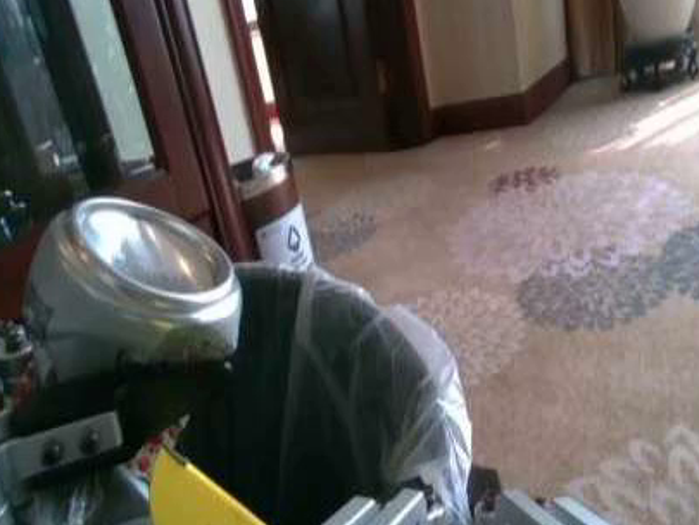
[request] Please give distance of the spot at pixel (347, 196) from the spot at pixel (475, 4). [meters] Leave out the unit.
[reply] 0.76
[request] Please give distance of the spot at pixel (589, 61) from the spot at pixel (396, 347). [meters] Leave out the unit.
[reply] 2.63
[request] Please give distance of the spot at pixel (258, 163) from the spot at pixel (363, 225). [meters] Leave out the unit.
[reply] 0.58
